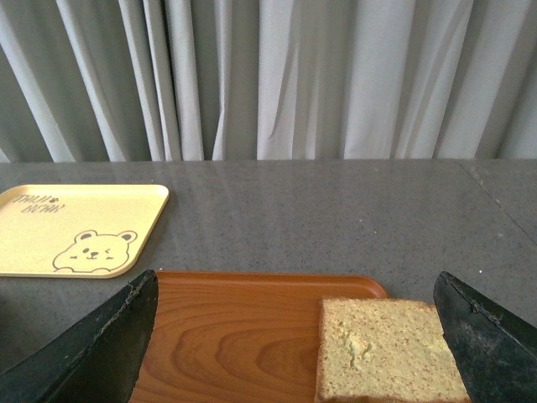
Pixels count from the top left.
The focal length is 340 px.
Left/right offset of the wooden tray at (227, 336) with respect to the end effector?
Just about 0.052 m to the left.
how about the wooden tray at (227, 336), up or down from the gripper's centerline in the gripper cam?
Move down in the image.
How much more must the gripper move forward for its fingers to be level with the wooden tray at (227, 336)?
Roughly 0.160 m ahead of the tips.
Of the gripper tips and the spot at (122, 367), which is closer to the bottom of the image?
The spot at (122, 367) is closer to the bottom edge than the gripper tips.
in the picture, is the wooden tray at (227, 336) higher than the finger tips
No.
